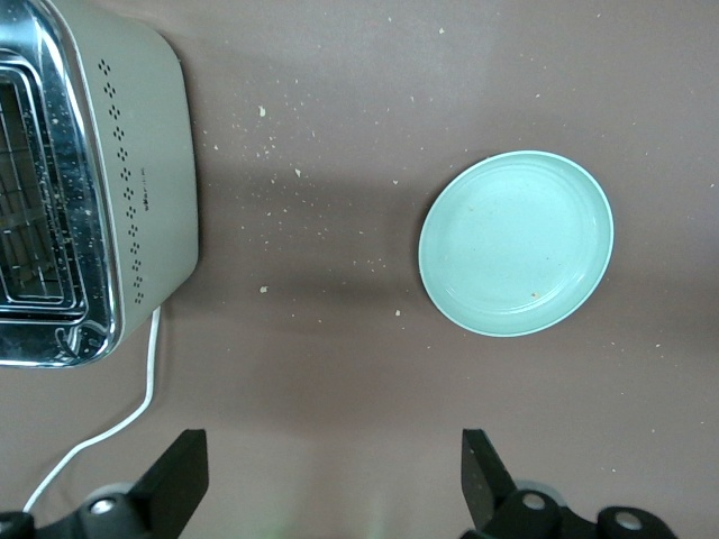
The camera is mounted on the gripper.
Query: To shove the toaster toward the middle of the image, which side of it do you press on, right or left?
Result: left
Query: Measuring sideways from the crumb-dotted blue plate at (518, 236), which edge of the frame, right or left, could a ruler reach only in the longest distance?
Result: left
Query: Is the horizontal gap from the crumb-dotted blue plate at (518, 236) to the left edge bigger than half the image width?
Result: yes
